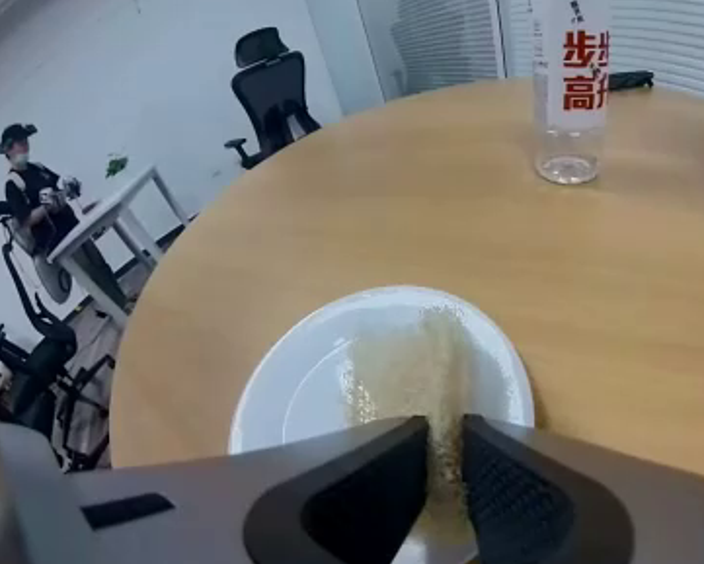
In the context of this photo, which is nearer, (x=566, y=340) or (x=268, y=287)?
(x=566, y=340)

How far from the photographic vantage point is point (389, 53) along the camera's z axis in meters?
1.48

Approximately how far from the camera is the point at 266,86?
1.66 metres

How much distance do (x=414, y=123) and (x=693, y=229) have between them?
45.7cm

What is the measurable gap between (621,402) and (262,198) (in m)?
0.48

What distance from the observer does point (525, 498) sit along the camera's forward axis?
0.06 m

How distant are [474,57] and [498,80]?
18.73 inches

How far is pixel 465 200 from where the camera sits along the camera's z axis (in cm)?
24.8

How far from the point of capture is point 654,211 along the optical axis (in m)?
0.14

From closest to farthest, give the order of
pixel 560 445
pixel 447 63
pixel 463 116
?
pixel 560 445 < pixel 463 116 < pixel 447 63

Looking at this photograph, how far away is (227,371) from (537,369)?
8.03 inches

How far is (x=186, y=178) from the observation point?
2656mm

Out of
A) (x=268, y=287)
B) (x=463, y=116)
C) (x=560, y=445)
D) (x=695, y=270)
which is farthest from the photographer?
(x=463, y=116)

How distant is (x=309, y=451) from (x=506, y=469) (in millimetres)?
58

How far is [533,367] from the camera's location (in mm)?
122

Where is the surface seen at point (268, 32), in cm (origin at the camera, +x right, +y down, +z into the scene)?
(-60.7, -146.4, 152.1)

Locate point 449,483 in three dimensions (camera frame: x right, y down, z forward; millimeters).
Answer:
(34, 81, 101)

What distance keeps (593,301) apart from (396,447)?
0.13m

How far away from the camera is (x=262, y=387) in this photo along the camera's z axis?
0.17 meters

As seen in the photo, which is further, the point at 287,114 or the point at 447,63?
the point at 287,114

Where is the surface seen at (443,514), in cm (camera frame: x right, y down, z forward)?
(3.1, 9.8, 10.1)

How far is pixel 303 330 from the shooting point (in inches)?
7.35
